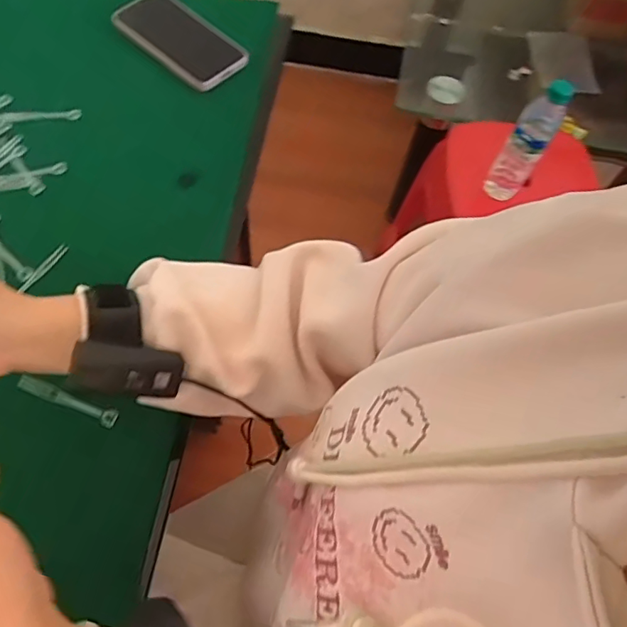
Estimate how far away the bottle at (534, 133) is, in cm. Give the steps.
Edge pixels: (566, 80), (493, 199)
Physical size ≈ 22.7 cm
Size in the image = √((566 − 493)² + (199 − 80)²) = 140 px
Focal length ≈ 530 px
Distance from the camera = focal length × physical size / size in the image = 530 × 22.7 / 140 = 85.9 cm
